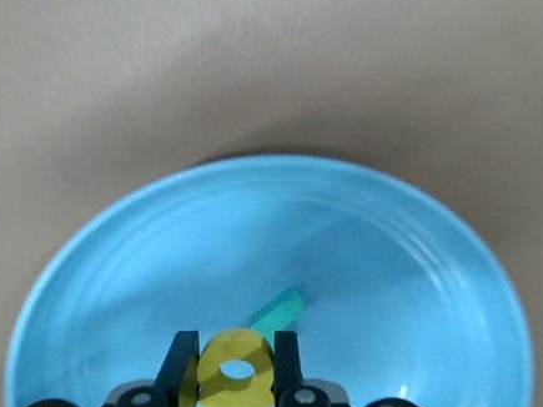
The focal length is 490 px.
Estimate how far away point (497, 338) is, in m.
0.186
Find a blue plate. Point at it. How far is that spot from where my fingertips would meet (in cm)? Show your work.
Where the fingertips would meet: pixel (234, 359), depth ≈ 16.4 cm
Blue plate: pixel (412, 317), depth ≈ 19.4 cm
Ahead = object depth − fingertip depth = 19.4 − 16.4 = 3.0 cm
Right of the fingertips ≈ 7.0 cm
Down from the fingertips ≈ -0.5 cm
Distance = √(ahead² + right² + down²) = √(3.0² + 7.0² + (-0.5)²) = 7.6 cm
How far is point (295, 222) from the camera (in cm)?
18.4
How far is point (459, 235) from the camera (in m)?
0.169
